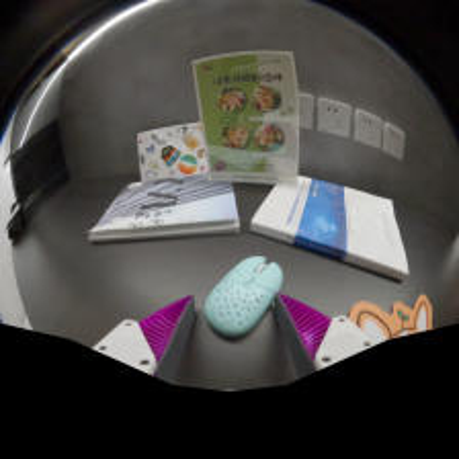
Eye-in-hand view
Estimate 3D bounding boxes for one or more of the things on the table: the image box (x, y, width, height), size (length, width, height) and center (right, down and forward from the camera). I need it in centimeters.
light blue computer mouse: [205, 256, 78, 80], [9.5, 5.3, 4.2], [1.8, 7.3, 18.3] cm

